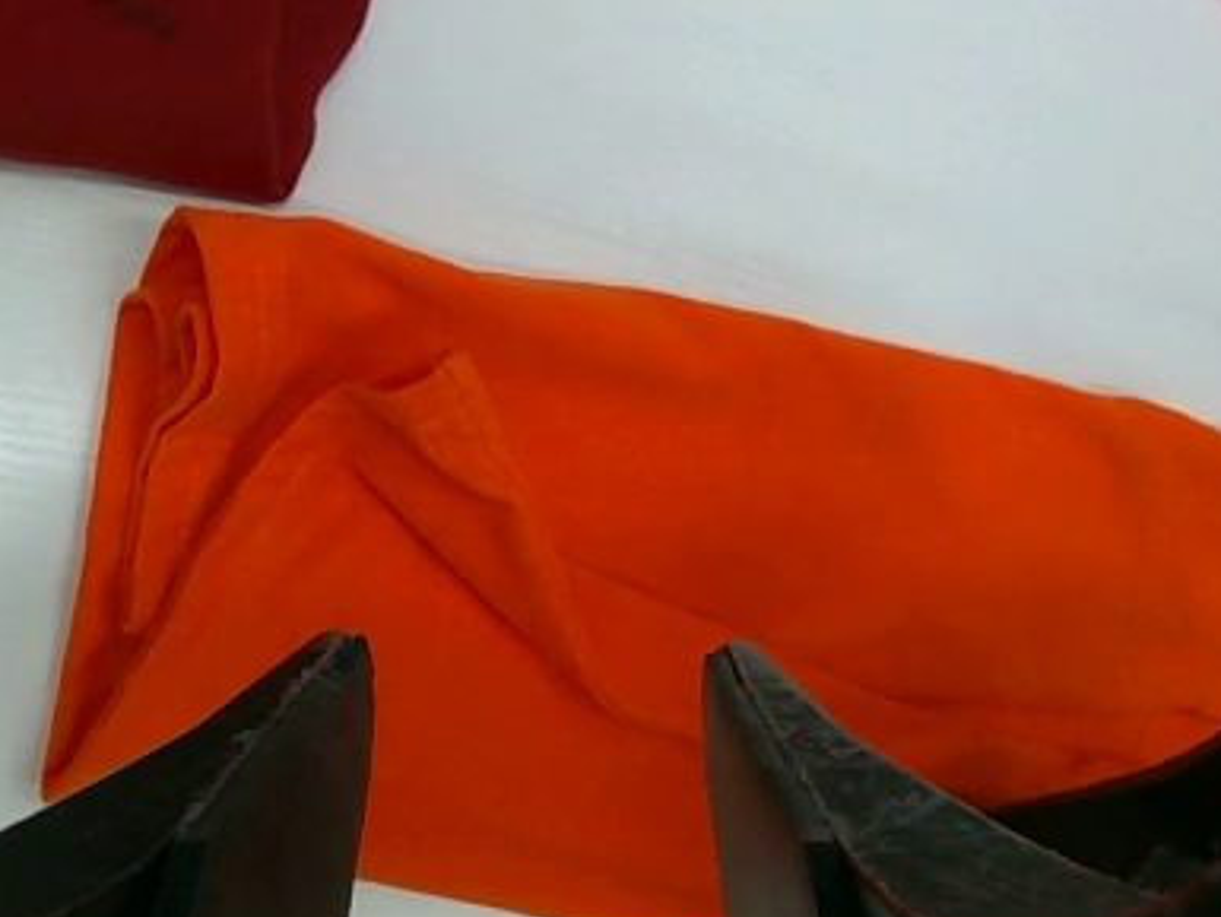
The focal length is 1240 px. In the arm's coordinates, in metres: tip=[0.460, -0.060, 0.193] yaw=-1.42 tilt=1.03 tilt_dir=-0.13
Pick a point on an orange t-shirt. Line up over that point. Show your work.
Orange t-shirt: at (550, 487)
Where the gripper would land: (275, 636)
Offset right in the picture: about 0.071 m
Offset up in the picture: about 0.040 m
Picture right, in the arm's axes = (cos(yaw), sin(yaw)) = (cos(-1.42), sin(-1.42)) = (0.150, -0.989)
Picture up, in the arm's axes = (-sin(yaw), cos(yaw)) = (0.989, 0.150)
Move = offset right * picture right + offset up * picture up = 0.071 * (0.150, -0.989) + 0.040 * (0.989, 0.150) = (0.050, -0.064) m
New position = tip + move = (0.460, -0.060) + (0.050, -0.064) = (0.510, -0.124) m
Length of the move = sqrt(0.050^2 + (-0.064)^2) = 0.081 m
Already lined up (within 0.02 m)? 0.081 >= 0.02, so no
